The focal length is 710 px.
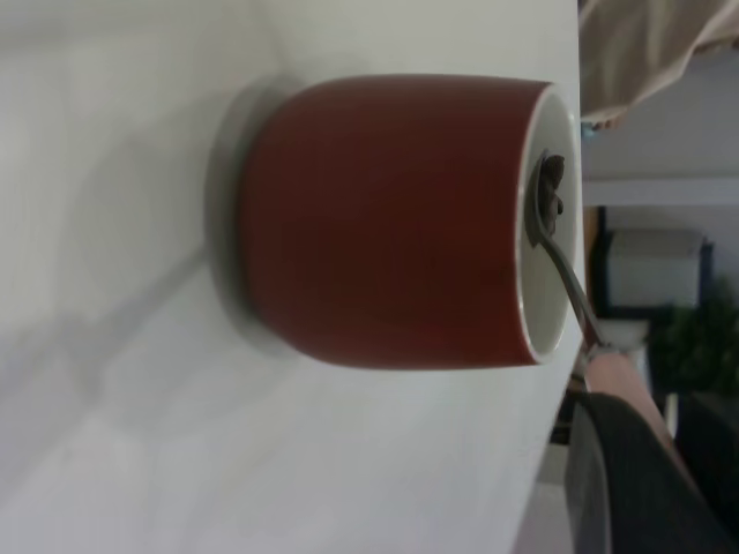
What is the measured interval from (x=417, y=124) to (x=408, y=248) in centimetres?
3.5

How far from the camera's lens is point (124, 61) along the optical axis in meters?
0.178

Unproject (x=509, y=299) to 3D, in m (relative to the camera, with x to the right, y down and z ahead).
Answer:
(0.033, 0.004, 0.174)

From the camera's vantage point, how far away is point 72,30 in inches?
6.45

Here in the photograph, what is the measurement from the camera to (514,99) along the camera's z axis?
0.186 meters

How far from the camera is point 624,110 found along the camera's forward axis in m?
0.921

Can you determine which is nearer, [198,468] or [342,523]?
[198,468]

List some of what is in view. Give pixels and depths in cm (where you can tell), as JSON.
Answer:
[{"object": "red cup", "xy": [381, 221], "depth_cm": 18.2}, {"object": "spoon", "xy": [566, 277]}]

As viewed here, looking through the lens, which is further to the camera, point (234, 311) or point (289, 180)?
point (234, 311)

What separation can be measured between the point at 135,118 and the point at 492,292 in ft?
0.331

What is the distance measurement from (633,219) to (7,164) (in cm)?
192.3

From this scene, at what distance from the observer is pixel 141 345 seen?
0.187 m

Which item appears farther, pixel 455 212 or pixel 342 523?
pixel 342 523

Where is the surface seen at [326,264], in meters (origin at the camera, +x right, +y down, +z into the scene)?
(-0.014, -0.006, 0.192)

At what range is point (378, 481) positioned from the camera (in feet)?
1.046

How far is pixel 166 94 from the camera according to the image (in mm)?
192

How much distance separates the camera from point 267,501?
0.241 m

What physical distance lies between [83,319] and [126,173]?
0.038m
